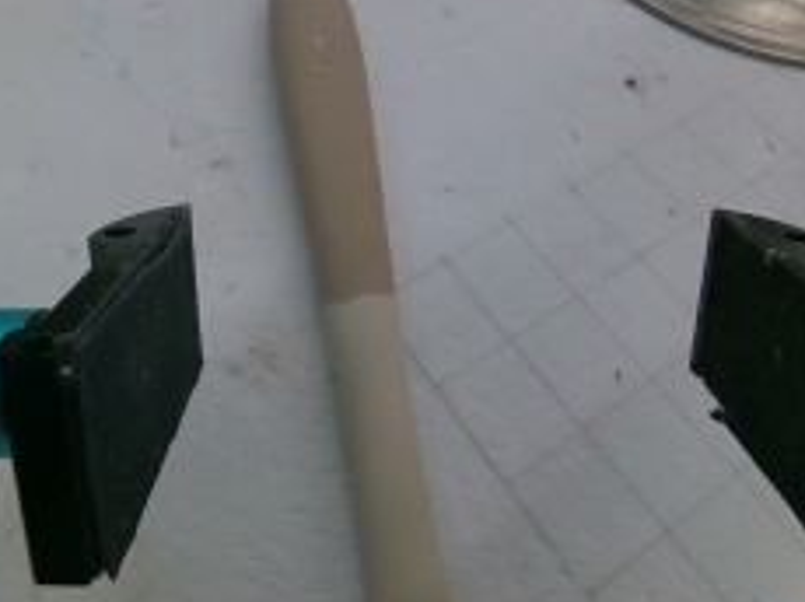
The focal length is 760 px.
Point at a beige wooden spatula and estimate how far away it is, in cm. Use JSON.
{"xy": [351, 239], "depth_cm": 16.8}
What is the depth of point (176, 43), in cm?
21.5
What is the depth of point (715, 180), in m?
0.192
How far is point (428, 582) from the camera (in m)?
0.136
